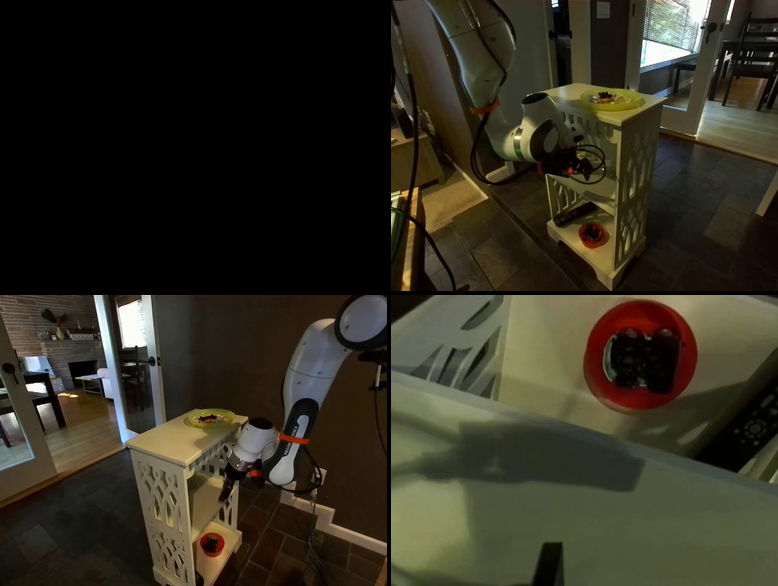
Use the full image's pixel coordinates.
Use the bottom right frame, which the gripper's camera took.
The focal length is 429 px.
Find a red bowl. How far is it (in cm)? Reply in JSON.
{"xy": [641, 396], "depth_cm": 49.2}
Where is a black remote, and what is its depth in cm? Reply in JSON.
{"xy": [760, 414], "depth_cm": 50.7}
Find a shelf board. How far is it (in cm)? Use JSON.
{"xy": [632, 521], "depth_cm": 25.2}
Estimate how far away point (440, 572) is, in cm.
30.0
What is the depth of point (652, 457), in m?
0.22
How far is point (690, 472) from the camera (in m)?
0.22
